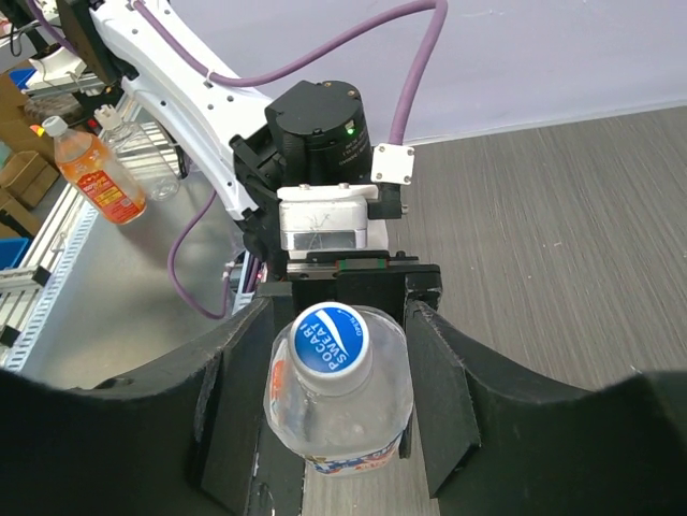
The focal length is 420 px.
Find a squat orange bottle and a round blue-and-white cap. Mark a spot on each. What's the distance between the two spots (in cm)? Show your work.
Squat orange bottle: pixel (87, 163), depth: about 67.3 cm
Round blue-and-white cap: pixel (330, 333), depth: about 14.7 cm
Offset in the image plane: about 44.7 cm
Depth offset = 67.3 - 14.7 = 52.6 cm
Distance = sqrt(offset in the image plane^2 + depth offset^2) = sqrt(44.7^2 + 52.6^2) = 69.0 cm
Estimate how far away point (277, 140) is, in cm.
29.1
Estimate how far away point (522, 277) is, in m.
0.547
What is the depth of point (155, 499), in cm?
6.4
